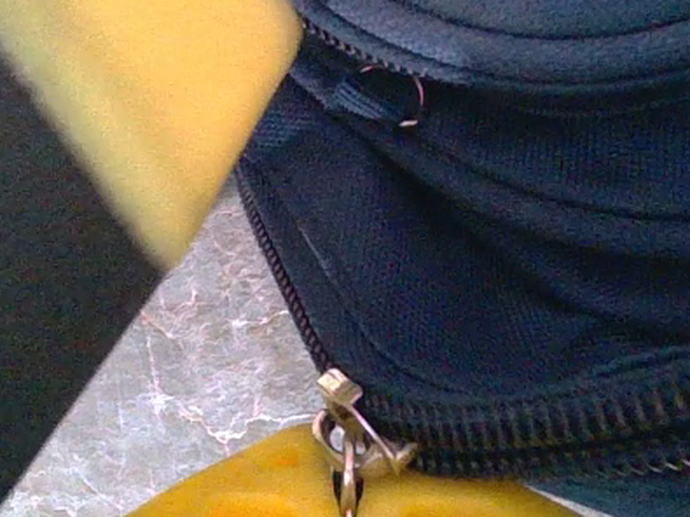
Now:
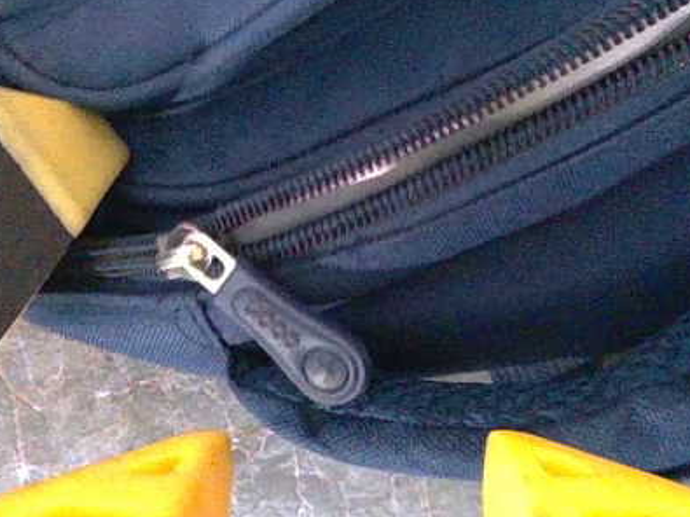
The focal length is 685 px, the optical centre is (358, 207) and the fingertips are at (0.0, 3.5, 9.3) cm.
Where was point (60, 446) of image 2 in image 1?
[195, 377]
